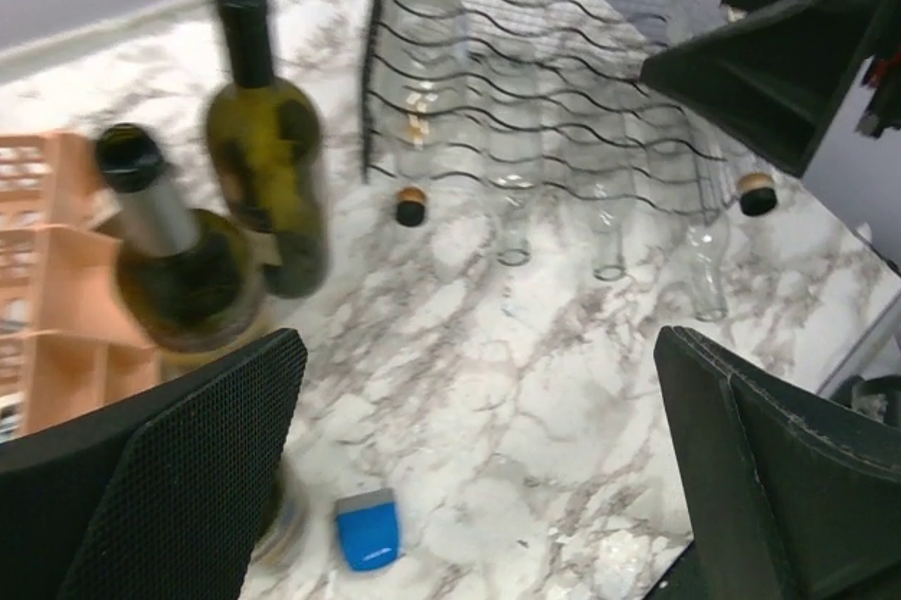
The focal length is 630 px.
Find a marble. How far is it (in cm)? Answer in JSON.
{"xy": [480, 394], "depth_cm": 53.4}
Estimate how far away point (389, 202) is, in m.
0.600
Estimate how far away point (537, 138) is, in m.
0.674
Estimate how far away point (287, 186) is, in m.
0.397
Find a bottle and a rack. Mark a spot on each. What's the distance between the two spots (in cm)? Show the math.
Bottle: pixel (264, 124), depth ≈ 36.4 cm
Rack: pixel (577, 6), depth ≈ 78.4 cm
Difference across the image ≈ 33.4 cm
Depth difference = 78.4 - 36.4 = 42.0 cm
Straight-line distance = √(difference across the image² + depth difference²) = √(33.4² + 42.0²) = 53.7 cm
